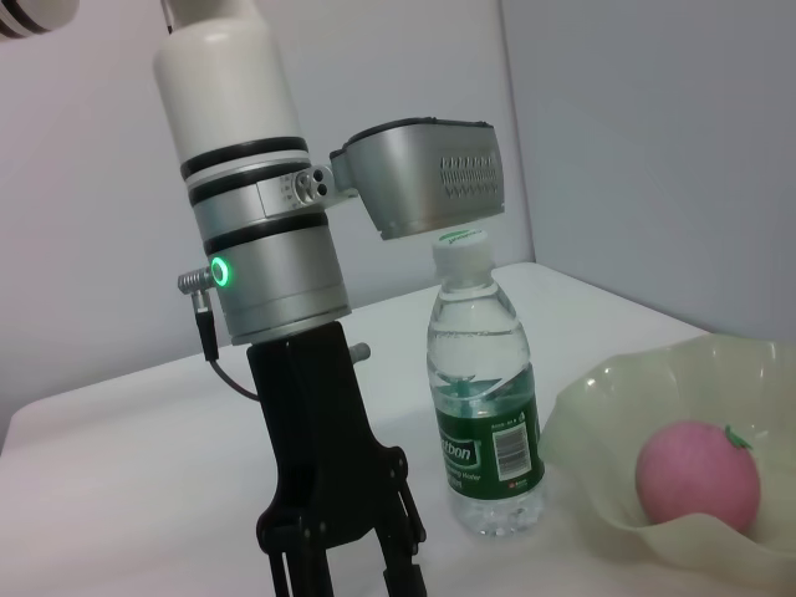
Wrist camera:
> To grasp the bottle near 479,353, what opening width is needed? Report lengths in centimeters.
5.7 cm wide.
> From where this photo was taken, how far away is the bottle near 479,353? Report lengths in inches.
Around 16.0 in.
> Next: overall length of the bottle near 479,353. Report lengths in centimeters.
17.8 cm end to end.
